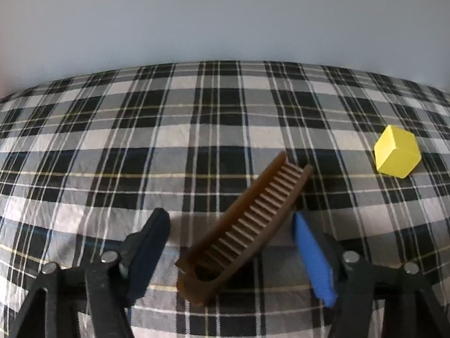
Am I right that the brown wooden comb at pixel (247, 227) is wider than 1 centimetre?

yes

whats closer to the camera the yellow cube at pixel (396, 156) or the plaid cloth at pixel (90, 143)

The yellow cube.

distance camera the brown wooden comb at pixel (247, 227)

Depth: 10.5 centimetres.

